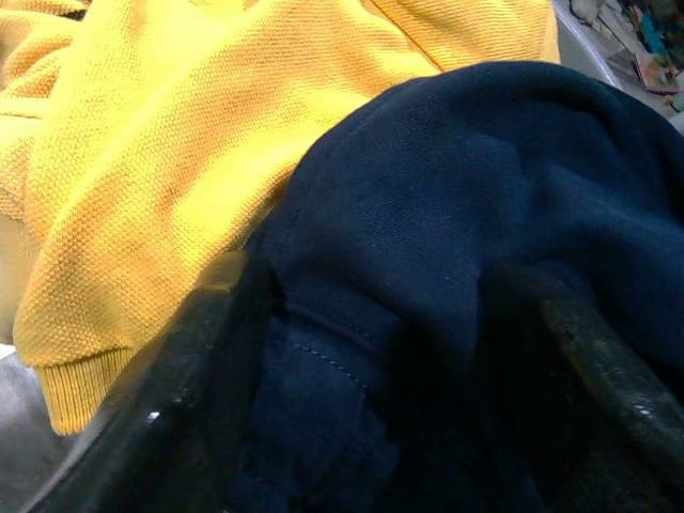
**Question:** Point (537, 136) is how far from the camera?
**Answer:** ~10.9 centimeters

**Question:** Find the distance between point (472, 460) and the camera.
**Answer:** ~9.2 centimeters

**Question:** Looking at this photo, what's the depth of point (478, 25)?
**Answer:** ~13.6 centimeters

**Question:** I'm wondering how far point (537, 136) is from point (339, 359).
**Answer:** ~7.4 centimeters

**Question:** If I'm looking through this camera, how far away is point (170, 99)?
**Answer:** ~10.3 centimeters

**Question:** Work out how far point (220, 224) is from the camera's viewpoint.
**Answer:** ~10.3 centimeters

